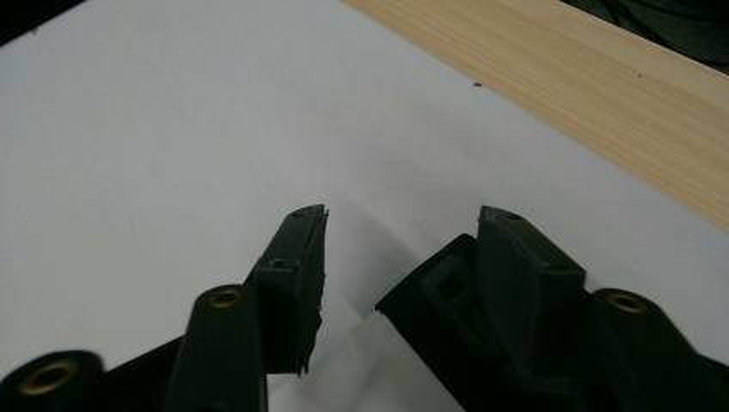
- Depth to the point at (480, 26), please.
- 20.6 cm
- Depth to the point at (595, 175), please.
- 13.3 cm
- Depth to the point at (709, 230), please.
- 12.0 cm
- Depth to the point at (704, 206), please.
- 14.7 cm
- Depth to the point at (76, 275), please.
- 13.4 cm
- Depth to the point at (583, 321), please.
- 6.6 cm
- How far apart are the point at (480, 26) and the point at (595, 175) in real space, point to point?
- 11.6 cm
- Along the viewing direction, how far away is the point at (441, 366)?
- 10.4 cm
